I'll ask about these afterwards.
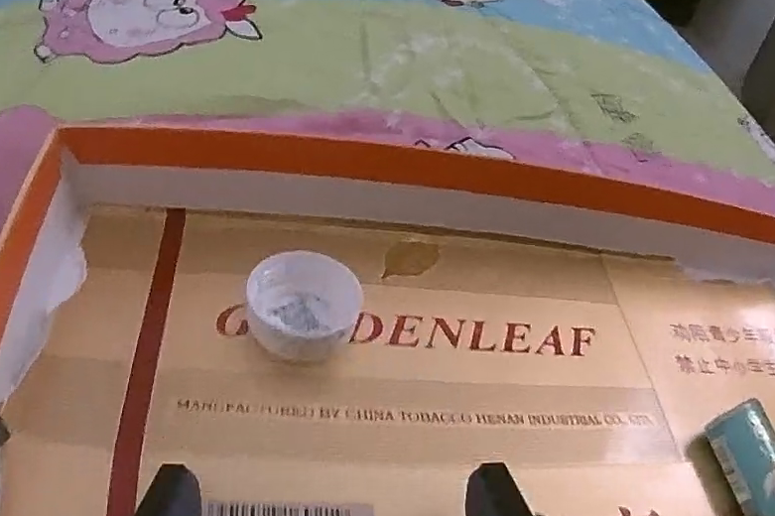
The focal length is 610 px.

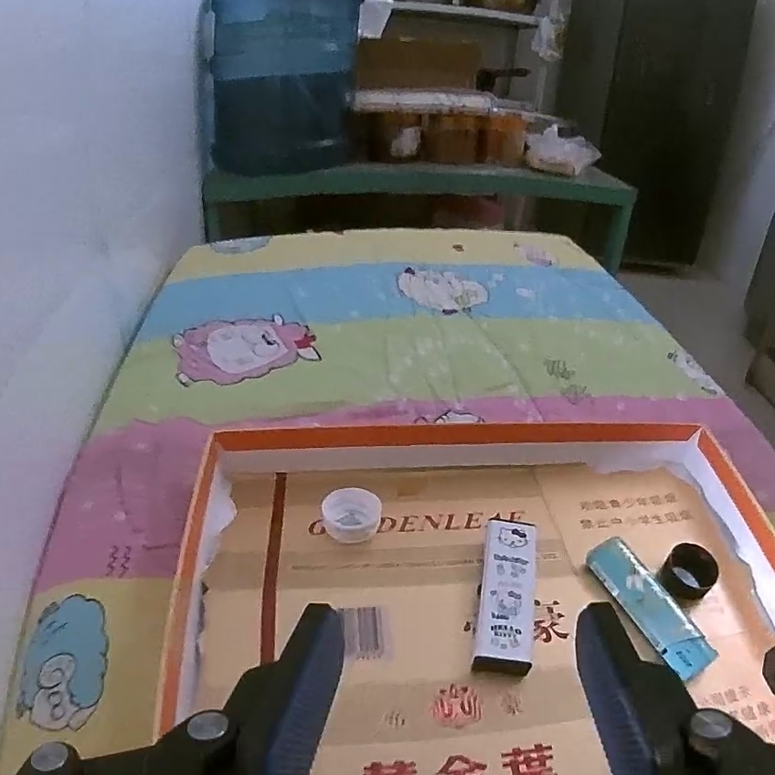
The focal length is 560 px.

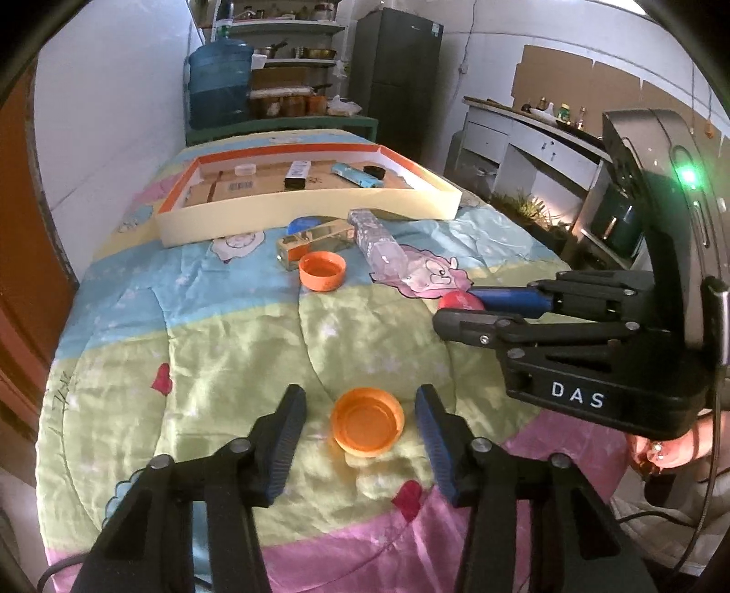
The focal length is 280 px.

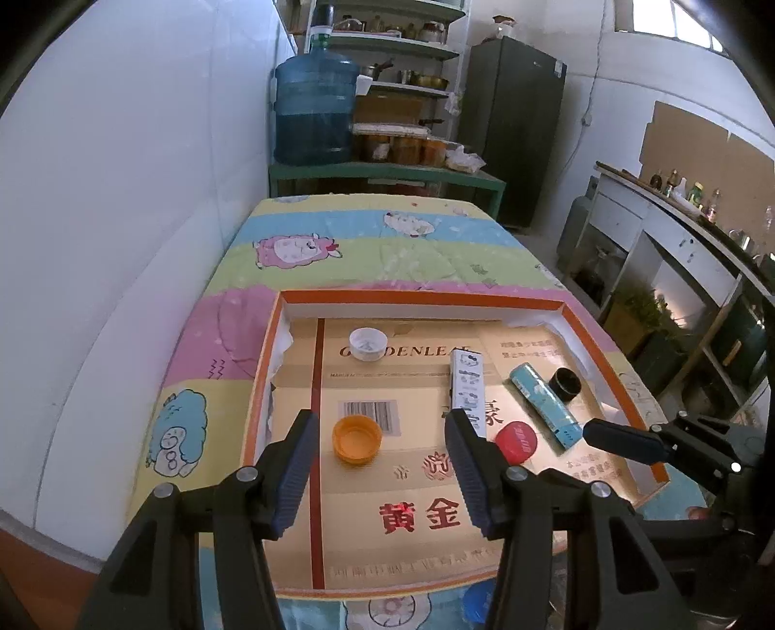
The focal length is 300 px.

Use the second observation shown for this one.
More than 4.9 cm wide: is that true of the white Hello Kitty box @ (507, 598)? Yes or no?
No.
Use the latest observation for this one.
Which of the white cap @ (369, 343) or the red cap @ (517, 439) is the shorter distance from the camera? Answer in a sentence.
The red cap is closer to the camera.
